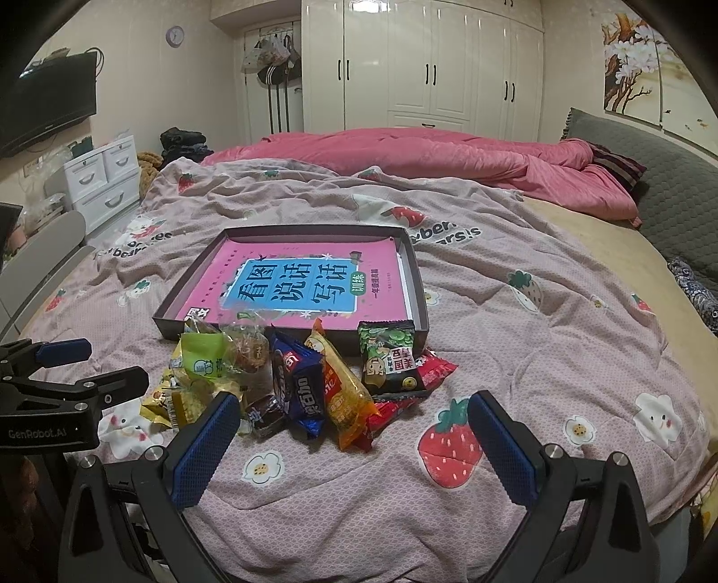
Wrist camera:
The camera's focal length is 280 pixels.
Prompt: Depth estimate for the dark shallow box at (415, 287), please. I need it in meters. Leave out the unit.
Response: 0.321

Prompt: Taking depth into account, what's the distance between the pink strawberry-print quilt at (516, 341) and the blue cookie pack at (301, 386) (meters)? Leave out the unit.
Response: 0.224

Prompt: Tell me which of the red pkt at (433, 368) and the blue cookie pack at (301, 386) is more distant from the lens.
Response: red pkt

Prompt: Farther one, the pink strawberry-print quilt at (516, 341) or the orange pkt at (341, 395)?
Response: pink strawberry-print quilt

Prompt: How far off is the spot at pixel (550, 330) from whoever took this picture (meters)? Leave out the unit.
Response: 0.268

Prompt: For this image, determine the depth of the rumpled pink duvet at (426, 153). I need it in meters. Leave out the unit.
Response: 0.725

